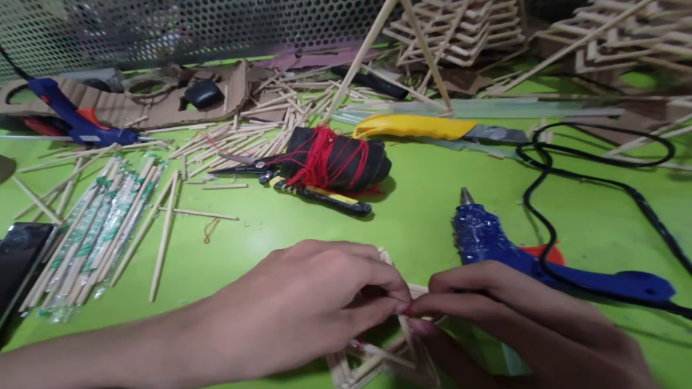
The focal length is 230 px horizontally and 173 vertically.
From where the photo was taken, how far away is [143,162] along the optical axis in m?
0.266

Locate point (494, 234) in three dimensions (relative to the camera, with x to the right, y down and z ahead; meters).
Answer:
(0.113, 0.044, 0.221)

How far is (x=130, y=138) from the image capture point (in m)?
0.274

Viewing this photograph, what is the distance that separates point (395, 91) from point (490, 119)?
0.113 metres

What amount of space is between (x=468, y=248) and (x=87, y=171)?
0.480m

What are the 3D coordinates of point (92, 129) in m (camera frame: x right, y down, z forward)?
(-0.344, -0.125, 0.258)

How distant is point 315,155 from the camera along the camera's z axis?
20.0 centimetres

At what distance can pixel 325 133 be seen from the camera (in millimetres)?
208

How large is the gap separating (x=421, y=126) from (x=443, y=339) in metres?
0.252

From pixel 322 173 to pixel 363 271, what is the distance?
130 millimetres

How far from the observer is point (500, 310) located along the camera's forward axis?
0.416ft

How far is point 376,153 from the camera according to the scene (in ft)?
0.735

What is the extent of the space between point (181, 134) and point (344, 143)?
0.253 meters

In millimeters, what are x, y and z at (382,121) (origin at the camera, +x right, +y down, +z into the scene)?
(35, -105, 290)

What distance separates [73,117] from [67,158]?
8.6 cm

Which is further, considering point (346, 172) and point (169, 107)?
point (169, 107)

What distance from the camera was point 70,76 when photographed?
0.303 meters

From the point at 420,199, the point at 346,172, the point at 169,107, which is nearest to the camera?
the point at 346,172

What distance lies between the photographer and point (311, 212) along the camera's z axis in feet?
0.824

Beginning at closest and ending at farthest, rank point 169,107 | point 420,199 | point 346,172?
point 346,172 → point 420,199 → point 169,107

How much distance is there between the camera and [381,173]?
0.233 m

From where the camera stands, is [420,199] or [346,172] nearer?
[346,172]
